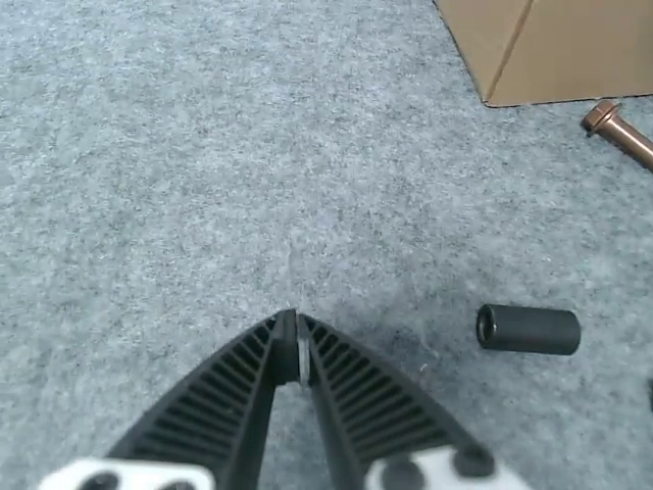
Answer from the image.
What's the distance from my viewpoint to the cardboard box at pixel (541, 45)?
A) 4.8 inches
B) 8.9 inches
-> B
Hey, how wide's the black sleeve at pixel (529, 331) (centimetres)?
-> 1.7 centimetres.
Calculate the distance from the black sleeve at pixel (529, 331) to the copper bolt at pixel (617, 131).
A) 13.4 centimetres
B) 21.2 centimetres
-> A
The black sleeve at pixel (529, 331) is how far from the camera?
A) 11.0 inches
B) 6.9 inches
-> B
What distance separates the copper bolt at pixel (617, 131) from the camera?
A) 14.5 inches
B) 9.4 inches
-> B
